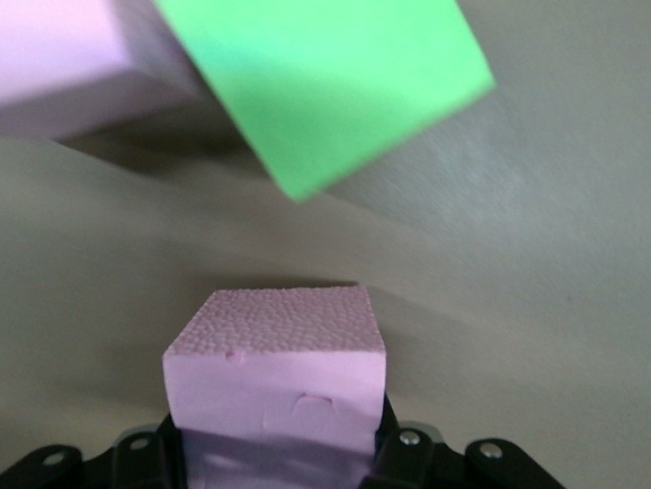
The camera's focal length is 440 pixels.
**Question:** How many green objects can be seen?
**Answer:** There is one green object.

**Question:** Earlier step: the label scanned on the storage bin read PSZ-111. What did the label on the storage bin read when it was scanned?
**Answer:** The storage bin's label read PSZ-111.

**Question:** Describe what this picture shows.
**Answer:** A black gripper holds a pink foam block above or on a plain grey surface, with a bright green block and another pink block at the top of the view.

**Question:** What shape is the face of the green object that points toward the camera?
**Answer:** Four-sided, like a square

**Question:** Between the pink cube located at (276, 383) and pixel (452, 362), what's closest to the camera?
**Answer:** The pink cube located at (276, 383)

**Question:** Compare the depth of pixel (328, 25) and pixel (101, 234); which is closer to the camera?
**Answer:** Pixel (328, 25)

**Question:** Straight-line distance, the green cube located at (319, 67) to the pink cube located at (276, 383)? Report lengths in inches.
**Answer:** 3.3 inches

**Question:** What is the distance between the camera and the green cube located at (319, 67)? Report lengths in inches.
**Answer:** 4.1 inches

